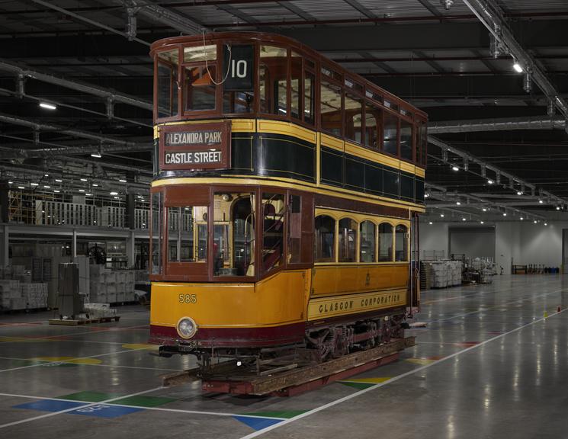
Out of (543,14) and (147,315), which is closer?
(543,14)

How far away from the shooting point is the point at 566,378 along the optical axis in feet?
46.1

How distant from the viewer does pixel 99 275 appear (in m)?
32.6

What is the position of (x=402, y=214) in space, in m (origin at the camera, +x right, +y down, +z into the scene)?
(2.66, -0.11, 16.52)

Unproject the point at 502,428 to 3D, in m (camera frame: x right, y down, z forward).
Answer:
(2.92, 2.79, 9.84)

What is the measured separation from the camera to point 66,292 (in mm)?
25250

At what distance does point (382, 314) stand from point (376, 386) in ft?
9.46

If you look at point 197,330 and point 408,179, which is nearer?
point 197,330

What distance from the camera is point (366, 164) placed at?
1459 centimetres

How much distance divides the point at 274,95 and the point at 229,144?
1.20m

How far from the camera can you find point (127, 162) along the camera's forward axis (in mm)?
41125

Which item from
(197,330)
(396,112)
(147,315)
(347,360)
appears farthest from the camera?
(147,315)

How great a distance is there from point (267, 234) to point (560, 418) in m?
5.01

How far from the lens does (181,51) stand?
37.6 feet

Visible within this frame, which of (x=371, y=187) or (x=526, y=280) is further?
(x=526, y=280)

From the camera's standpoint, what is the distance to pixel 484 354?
17.6 meters

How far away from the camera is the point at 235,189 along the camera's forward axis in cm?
1106

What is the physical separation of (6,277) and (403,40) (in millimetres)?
21601

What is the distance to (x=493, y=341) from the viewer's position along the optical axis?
67.2 ft

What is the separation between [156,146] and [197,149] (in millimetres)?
888

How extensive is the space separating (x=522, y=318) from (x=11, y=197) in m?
33.0

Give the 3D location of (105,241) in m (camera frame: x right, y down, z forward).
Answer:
(-11.71, 1.48, 48.47)

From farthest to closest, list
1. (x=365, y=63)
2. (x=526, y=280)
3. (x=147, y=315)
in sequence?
(x=526, y=280) > (x=147, y=315) > (x=365, y=63)
